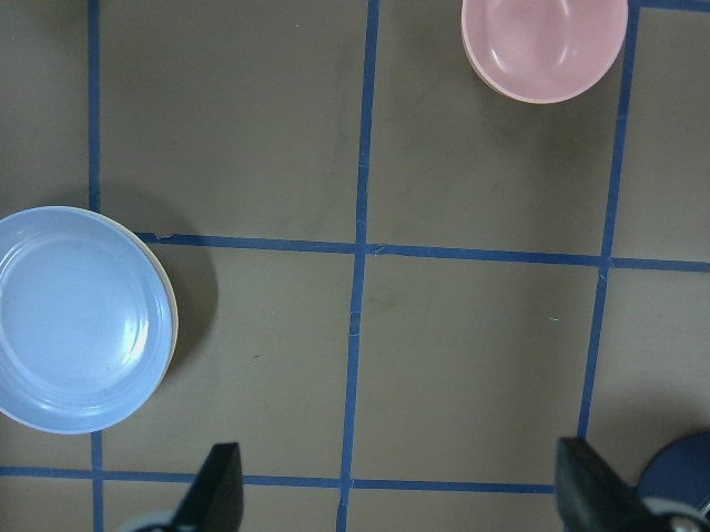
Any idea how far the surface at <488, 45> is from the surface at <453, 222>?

15.9cm.

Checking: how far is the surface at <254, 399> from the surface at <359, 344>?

11.7cm.

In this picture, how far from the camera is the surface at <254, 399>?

50.6cm.

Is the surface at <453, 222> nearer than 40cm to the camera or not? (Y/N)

N.

